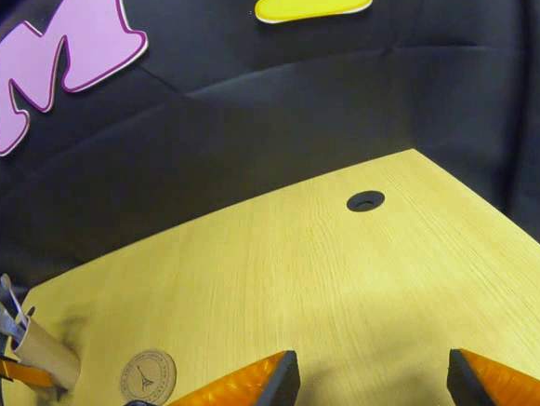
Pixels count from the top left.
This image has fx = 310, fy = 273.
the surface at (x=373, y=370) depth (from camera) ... 6.7 inches
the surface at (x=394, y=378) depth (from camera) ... 6.2 inches
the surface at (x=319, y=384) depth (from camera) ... 7.0 inches
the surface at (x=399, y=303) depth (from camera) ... 8.5 inches
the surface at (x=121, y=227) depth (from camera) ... 21.1 inches
